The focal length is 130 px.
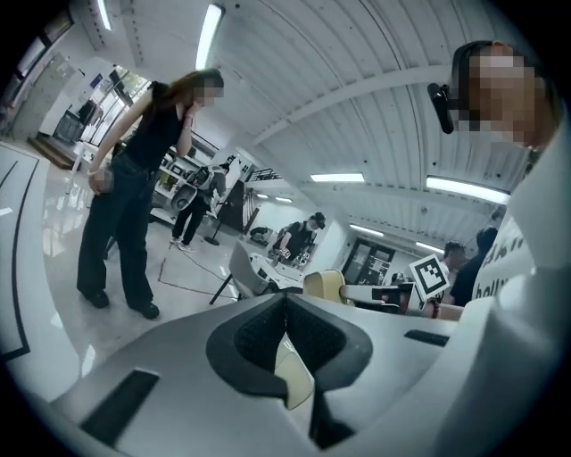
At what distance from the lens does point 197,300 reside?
1121 mm

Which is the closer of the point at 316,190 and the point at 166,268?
the point at 166,268

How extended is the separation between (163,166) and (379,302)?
10.849ft

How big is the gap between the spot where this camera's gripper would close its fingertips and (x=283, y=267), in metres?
1.156

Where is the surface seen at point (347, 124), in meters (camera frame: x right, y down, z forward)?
(0.970, -1.577, 1.640)

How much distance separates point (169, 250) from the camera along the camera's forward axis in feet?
5.333

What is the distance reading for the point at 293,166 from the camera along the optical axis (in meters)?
3.713

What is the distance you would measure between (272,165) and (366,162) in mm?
2523

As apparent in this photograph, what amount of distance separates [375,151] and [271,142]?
92.86 inches

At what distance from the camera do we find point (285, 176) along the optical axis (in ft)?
13.295

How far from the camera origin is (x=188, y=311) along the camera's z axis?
36.04 inches

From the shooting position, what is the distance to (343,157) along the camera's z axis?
7.819 feet

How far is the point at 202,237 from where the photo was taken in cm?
303.6

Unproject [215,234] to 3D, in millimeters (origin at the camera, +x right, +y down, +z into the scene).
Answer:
(-1717, 154, 3194)

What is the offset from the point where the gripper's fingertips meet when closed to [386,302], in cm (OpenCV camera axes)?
(16.3, 6.9, 6.5)

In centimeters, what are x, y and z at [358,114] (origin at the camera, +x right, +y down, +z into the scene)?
(102.1, -155.6, 138.2)

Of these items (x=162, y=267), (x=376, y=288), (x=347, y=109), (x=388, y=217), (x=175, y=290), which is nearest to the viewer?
(x=376, y=288)

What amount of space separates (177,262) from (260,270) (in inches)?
47.54

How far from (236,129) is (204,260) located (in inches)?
123.99

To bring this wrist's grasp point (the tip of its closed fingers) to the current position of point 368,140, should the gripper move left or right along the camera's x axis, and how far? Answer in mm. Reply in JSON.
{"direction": "right", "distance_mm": 1315}

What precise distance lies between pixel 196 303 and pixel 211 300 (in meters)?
0.157

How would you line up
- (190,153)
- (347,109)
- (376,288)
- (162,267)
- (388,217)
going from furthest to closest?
(388,217) > (190,153) > (347,109) > (162,267) > (376,288)

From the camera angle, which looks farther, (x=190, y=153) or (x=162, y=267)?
(x=190, y=153)

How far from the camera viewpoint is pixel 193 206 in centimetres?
184.1

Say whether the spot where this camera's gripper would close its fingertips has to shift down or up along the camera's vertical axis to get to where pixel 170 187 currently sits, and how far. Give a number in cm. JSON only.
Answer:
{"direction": "up", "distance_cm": 88.4}

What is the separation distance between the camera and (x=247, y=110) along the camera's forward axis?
2225 mm

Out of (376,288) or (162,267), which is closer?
(376,288)
